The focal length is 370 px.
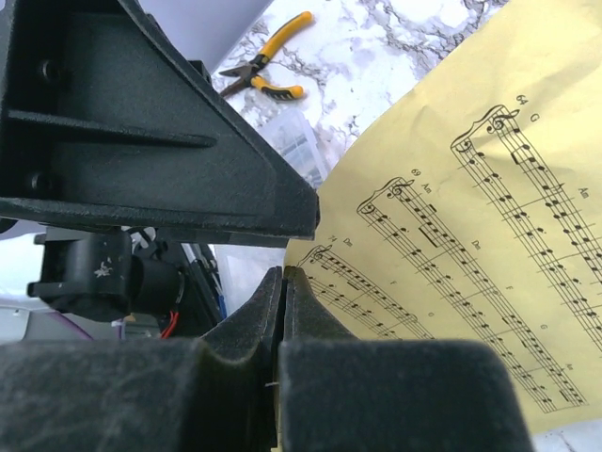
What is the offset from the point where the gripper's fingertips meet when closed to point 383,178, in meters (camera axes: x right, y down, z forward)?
(0.035, -0.038, -0.015)

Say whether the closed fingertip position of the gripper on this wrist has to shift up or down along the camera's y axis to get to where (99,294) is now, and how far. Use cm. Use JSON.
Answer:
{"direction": "down", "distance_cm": 3.8}

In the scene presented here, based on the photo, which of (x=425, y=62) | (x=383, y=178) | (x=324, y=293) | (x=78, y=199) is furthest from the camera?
(x=425, y=62)

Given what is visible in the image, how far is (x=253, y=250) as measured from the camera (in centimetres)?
36.4

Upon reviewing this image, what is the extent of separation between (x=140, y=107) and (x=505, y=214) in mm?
129

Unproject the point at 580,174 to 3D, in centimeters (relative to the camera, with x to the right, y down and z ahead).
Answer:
(9.3, -1.8, 12.2)

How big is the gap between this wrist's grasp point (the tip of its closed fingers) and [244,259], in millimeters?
229

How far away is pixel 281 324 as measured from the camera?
92 millimetres

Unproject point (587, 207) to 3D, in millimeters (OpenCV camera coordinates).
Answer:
(102, -8, 131)

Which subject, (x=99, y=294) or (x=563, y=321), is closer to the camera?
(x=563, y=321)

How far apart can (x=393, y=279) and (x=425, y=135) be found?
6.5 centimetres

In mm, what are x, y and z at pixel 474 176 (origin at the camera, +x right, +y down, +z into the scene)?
(60, -18, 130)

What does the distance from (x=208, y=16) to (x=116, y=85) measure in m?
0.50

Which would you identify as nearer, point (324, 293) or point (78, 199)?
point (78, 199)

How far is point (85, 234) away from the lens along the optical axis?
32.9 cm

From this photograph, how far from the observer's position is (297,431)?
2.8cm

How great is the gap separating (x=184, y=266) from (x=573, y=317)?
380 mm

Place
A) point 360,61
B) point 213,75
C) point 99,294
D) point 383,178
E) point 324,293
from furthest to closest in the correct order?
point 213,75, point 360,61, point 99,294, point 324,293, point 383,178

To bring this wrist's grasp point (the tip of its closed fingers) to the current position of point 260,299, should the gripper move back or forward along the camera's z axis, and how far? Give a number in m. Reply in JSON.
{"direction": "back", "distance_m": 0.041}

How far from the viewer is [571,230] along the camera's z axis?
0.14m

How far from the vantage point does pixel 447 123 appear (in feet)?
0.40

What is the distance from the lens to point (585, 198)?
12.8 centimetres

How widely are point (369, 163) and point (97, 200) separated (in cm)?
8.7

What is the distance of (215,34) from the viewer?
0.54m

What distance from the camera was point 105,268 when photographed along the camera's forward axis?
0.33 meters

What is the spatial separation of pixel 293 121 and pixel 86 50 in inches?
10.64

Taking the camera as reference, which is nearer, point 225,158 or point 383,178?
point 225,158
